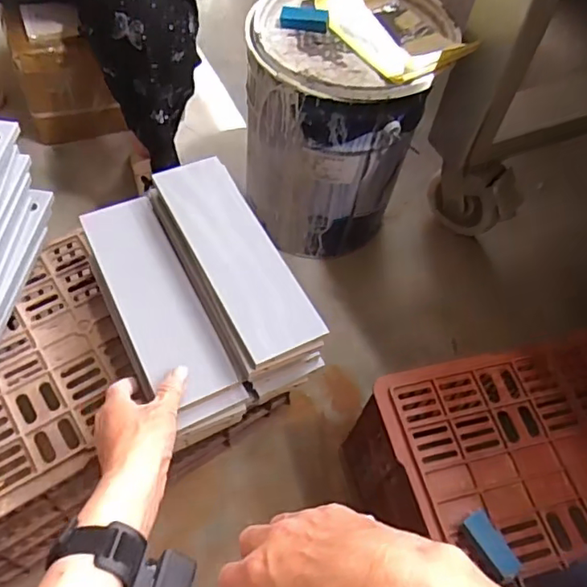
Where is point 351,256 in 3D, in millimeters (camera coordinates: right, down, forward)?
(110, -69, 1066)

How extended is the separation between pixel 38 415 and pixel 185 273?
21.6cm

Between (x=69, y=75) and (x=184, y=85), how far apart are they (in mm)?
303

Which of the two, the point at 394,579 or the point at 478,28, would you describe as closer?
the point at 394,579

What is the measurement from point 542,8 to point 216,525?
30.84 inches

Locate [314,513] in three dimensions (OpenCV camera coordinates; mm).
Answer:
(13, 139, 359)

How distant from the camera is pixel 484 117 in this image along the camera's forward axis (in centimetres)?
82.8

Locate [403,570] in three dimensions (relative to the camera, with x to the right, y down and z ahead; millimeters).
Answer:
(56, 141, 291)

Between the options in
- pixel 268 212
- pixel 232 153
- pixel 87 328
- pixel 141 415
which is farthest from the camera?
pixel 232 153

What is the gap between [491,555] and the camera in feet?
1.83

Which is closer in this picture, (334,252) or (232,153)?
(334,252)

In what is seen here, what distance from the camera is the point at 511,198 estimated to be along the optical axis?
93.8 centimetres

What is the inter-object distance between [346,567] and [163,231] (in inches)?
17.51

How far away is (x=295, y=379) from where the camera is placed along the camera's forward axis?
0.62m

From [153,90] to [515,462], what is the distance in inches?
25.79

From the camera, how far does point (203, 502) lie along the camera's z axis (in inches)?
30.74

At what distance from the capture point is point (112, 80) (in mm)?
814

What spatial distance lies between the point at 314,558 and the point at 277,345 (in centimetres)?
25.8

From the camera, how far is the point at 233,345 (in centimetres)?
56.4

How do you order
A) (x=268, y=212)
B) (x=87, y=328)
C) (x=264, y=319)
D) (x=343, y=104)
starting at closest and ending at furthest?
(x=264, y=319) → (x=87, y=328) → (x=343, y=104) → (x=268, y=212)

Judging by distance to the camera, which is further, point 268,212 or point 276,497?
point 268,212

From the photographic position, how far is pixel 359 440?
2.540ft

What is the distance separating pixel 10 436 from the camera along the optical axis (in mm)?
585
